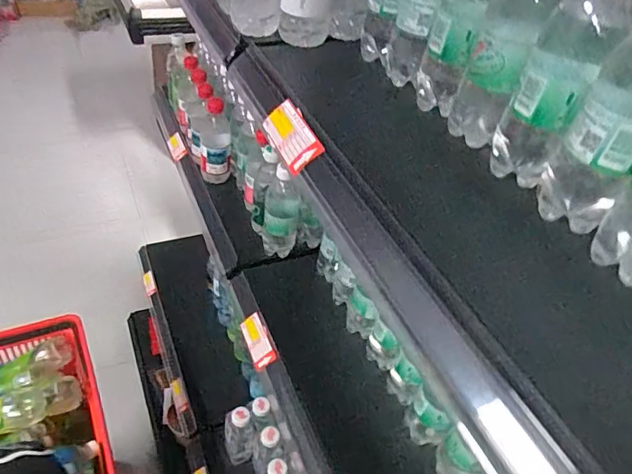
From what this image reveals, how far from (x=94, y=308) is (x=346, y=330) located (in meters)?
1.71

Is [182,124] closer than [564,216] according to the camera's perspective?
No

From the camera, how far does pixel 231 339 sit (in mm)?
1340

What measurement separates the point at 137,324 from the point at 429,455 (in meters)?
1.43

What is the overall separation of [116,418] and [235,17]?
1688 mm

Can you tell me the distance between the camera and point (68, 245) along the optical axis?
7.409 feet

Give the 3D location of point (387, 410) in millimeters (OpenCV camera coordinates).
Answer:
(101, 248, 714)

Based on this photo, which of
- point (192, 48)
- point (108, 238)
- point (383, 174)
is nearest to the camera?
point (383, 174)

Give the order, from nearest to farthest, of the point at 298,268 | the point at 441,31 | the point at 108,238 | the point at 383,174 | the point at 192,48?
1. the point at 441,31
2. the point at 383,174
3. the point at 298,268
4. the point at 192,48
5. the point at 108,238

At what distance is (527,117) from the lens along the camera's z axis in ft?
1.35

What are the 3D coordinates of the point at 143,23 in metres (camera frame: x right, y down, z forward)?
(-0.810, -1.001, 2.253)

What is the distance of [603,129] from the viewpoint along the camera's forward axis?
352mm

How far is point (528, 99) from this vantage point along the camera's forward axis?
1.315 feet

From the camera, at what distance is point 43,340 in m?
1.03

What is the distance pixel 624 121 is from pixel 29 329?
1108 mm

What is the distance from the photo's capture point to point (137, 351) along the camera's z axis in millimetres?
1773

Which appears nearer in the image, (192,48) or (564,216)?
(564,216)

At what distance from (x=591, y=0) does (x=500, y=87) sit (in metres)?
0.09

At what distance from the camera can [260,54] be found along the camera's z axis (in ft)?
1.97

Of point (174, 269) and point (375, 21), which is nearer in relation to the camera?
point (375, 21)

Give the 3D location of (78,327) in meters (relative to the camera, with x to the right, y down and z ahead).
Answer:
(-0.536, 0.204, 1.072)

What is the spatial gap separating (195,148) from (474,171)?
0.69m

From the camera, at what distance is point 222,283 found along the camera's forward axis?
1373mm
